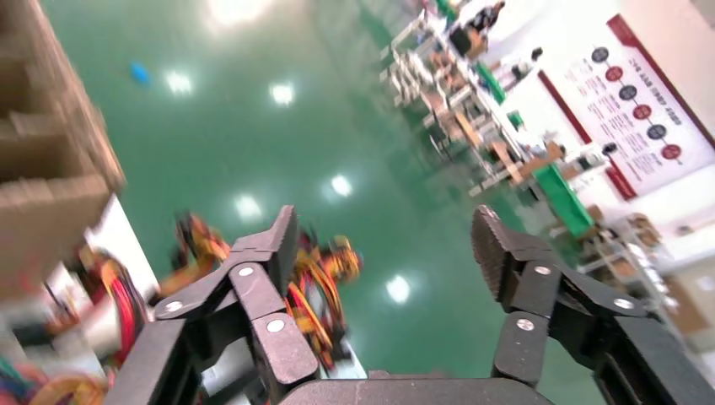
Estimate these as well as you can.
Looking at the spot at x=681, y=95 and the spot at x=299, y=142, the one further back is the spot at x=681, y=95.
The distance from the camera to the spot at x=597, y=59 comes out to four hundred thirty centimetres.
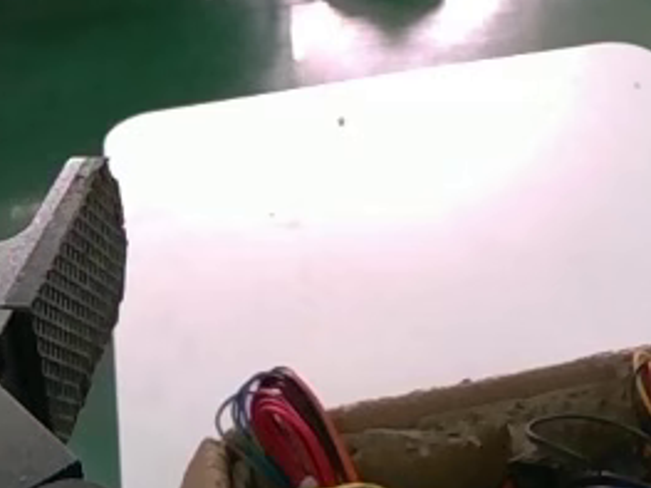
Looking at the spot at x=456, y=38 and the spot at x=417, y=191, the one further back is the spot at x=456, y=38.
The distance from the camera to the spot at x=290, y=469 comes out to thirty-eight centimetres.
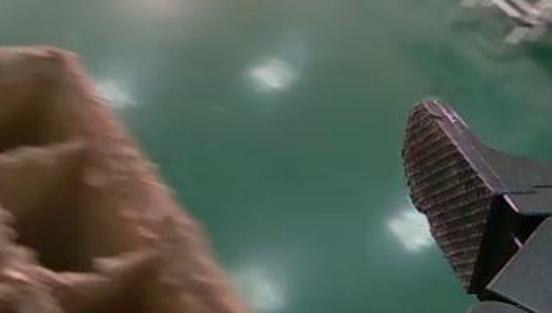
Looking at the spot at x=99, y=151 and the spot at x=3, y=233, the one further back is the spot at x=99, y=151.
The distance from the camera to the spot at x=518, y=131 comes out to two hundred sixty-four centimetres.
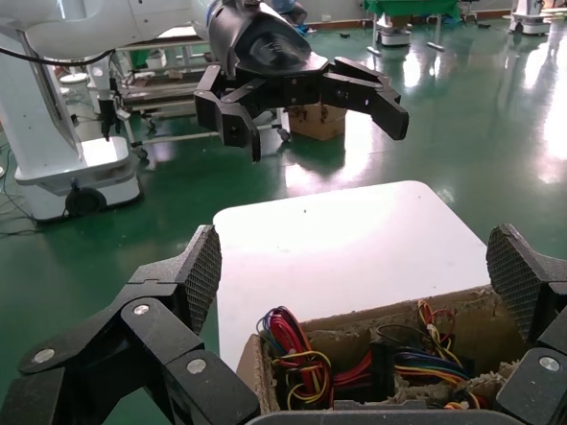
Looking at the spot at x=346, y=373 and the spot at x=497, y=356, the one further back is the spot at x=497, y=356.
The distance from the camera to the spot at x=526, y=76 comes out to three hundred forty-five centimetres.
